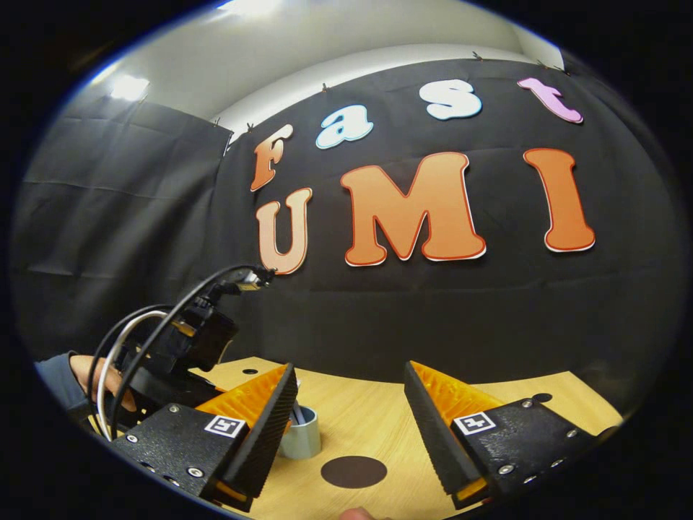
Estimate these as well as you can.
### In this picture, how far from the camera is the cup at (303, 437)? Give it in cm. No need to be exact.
22 cm

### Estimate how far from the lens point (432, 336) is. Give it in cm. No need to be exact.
51 cm

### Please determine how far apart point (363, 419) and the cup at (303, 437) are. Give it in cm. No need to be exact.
17 cm

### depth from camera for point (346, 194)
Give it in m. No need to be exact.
0.67 m

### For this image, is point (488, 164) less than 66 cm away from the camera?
yes

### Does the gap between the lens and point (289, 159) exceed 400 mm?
yes

